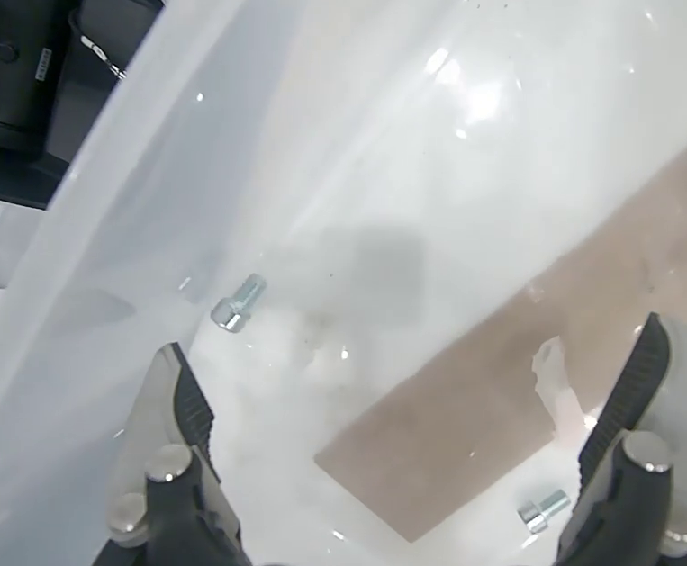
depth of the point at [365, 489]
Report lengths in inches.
about 7.2 inches
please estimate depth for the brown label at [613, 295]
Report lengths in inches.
about 5.9 inches
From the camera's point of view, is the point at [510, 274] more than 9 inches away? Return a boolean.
false
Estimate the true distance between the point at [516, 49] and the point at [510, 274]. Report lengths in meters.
about 0.074 meters
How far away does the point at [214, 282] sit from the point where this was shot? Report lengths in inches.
about 6.6 inches
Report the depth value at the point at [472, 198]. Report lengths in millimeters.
about 150 millimeters
